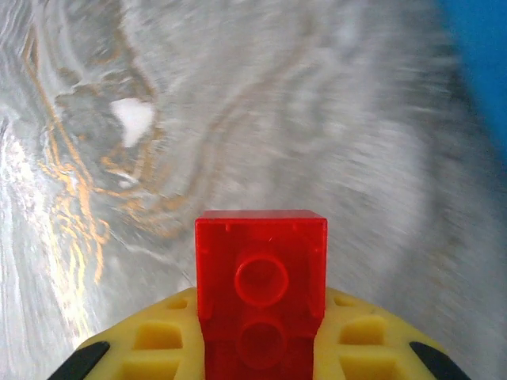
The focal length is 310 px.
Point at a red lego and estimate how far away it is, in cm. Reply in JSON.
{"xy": [261, 259], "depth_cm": 6.6}
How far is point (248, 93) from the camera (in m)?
0.140
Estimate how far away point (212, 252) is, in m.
0.068
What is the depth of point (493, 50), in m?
0.107
